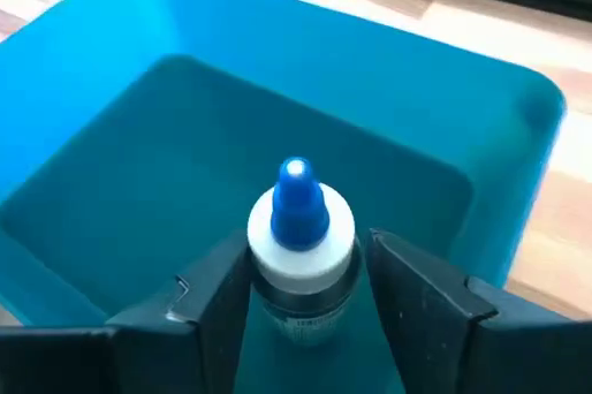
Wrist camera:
Along the camera axes (x right, y forward, z up), how far is the bottle from the camera in each direction? Give signed values in millimetres. (5, 89, -13)
